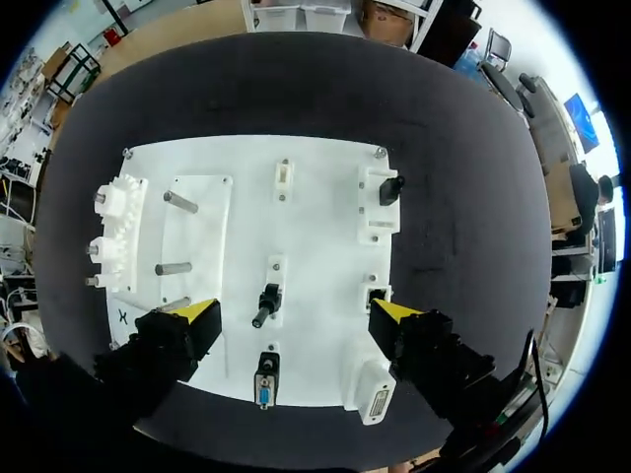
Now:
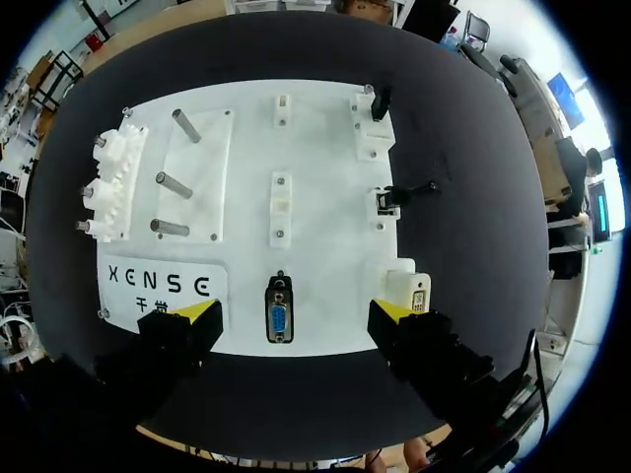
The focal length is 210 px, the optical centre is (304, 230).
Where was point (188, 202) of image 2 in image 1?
[188, 275]
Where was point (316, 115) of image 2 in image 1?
[320, 188]
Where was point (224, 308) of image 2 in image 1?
[222, 366]
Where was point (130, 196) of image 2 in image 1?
[135, 252]
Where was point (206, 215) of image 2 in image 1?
[206, 290]
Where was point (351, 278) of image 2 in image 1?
[336, 355]
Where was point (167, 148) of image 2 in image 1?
[167, 209]
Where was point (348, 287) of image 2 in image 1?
[332, 361]
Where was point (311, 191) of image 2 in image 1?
[305, 277]
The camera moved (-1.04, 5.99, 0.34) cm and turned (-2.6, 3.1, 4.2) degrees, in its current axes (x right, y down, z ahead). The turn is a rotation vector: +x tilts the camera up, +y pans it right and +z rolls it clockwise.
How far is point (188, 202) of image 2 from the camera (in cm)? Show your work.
In image 1: (188, 275)
Lens distortion: too large to triangulate
Estimated depth: about 14.6 cm
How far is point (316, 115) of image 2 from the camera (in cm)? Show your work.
In image 1: (320, 188)
Lens distortion: too large to triangulate
Estimated depth: about 16.7 cm
